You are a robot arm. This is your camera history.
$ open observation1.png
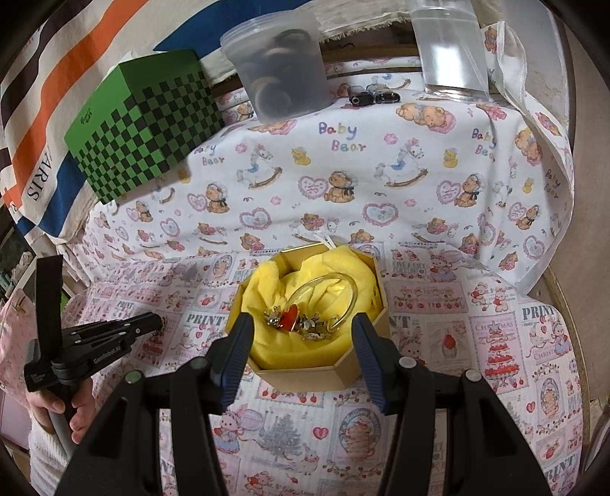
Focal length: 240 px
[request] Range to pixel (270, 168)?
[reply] about 0.208 m
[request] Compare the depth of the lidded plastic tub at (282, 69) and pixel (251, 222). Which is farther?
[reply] pixel (251, 222)
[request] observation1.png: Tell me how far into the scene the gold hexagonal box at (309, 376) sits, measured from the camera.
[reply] about 0.127 m
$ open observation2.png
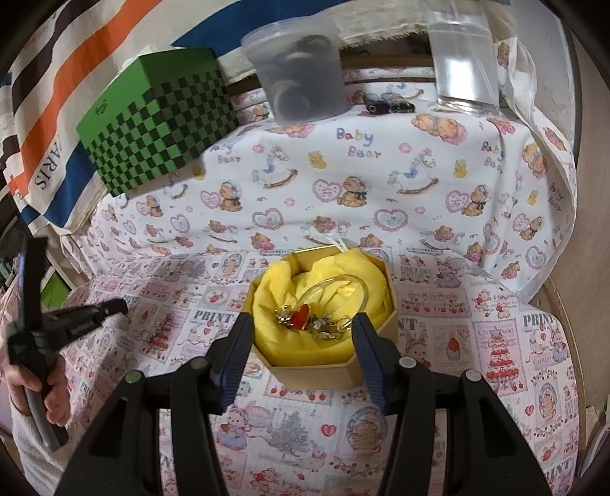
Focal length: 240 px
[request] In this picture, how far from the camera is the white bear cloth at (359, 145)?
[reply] about 0.175 m
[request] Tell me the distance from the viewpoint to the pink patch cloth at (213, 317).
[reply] about 0.234 m
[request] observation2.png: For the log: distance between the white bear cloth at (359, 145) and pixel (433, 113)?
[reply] about 0.077 m
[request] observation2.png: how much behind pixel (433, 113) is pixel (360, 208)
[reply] about 0.079 m
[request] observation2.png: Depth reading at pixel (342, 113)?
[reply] about 0.194 m
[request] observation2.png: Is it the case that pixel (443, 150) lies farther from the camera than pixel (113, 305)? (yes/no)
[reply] no
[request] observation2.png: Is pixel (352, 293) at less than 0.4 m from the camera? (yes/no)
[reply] yes
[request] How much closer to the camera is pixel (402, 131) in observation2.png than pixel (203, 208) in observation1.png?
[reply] 0.092 m
